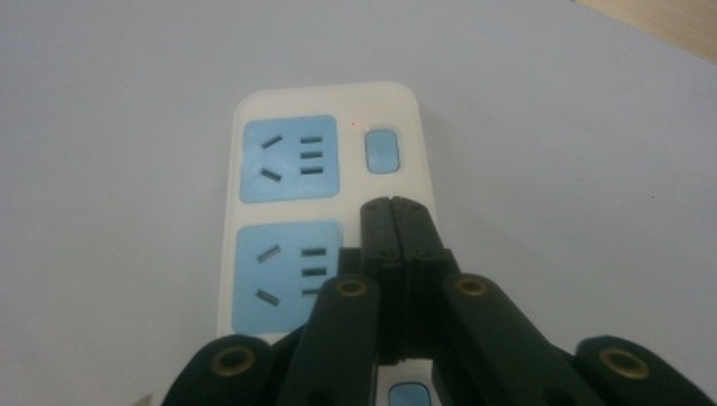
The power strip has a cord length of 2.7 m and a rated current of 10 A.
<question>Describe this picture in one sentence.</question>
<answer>A black robot gripper with its jaws closed is positioned over a white power strip with blue sockets and switches on a pale grey surface.</answer>
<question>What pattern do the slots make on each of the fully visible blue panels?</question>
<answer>Each has two slanted slots on the left and three parallel slots on the right.</answer>
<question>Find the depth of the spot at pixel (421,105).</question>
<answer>17.4 centimetres</answer>
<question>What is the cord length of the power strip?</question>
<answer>2.7 m</answer>
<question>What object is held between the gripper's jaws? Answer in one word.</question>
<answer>Nothing</answer>
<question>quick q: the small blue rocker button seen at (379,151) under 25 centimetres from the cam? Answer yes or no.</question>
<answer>Yes</answer>
